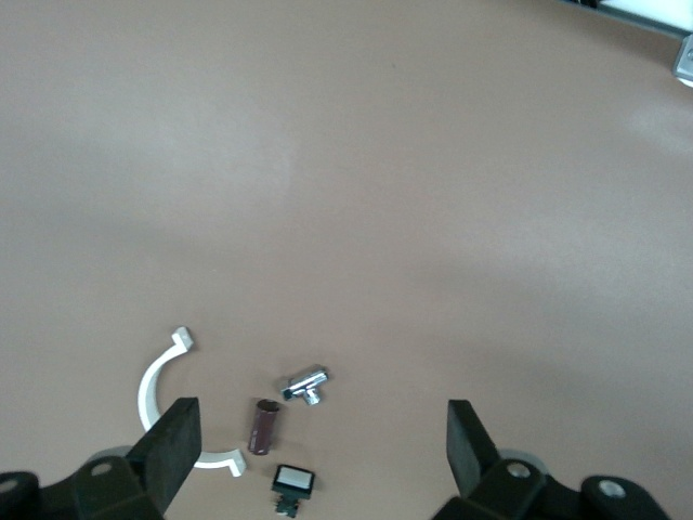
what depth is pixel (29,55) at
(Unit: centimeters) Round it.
49
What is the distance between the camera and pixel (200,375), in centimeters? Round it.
53
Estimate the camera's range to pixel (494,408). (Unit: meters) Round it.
0.52
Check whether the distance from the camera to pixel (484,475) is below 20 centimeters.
yes
